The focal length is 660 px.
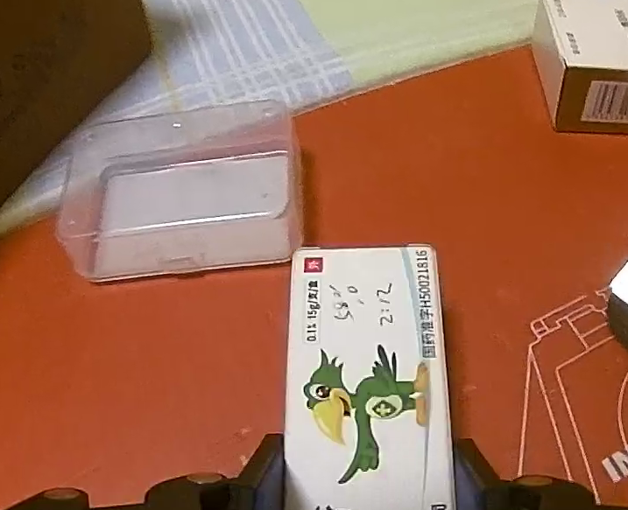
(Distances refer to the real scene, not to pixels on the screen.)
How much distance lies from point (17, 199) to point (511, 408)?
0.210m

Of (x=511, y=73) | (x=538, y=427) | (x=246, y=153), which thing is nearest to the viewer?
(x=538, y=427)

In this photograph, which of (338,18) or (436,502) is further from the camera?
(338,18)

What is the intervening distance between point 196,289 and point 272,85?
105mm

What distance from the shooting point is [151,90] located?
0.945ft

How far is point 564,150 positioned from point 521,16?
0.314ft

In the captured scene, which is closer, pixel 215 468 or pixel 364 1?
pixel 215 468

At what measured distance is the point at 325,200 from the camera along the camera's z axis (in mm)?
245

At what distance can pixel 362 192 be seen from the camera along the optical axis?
9.70 inches

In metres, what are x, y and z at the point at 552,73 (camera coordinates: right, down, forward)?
(0.098, -0.077, 0.253)

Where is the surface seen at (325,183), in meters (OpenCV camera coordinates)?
(0.004, -0.028, 0.251)

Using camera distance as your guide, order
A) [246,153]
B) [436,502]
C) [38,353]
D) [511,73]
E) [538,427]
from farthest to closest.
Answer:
1. [511,73]
2. [246,153]
3. [38,353]
4. [538,427]
5. [436,502]

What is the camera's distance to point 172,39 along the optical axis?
0.310 meters

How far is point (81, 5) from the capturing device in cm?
24.7

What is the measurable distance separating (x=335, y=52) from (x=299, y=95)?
0.114 feet

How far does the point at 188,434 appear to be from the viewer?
196 mm

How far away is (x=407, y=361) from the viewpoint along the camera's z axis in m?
0.151

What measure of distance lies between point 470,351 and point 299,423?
0.080m

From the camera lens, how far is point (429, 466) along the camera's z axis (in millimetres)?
137

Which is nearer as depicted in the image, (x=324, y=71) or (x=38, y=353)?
(x=38, y=353)

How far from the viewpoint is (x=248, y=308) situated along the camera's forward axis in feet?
0.723

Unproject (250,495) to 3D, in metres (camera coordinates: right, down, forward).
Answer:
(-0.012, 0.043, 0.110)

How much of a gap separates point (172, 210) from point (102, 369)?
0.066 m
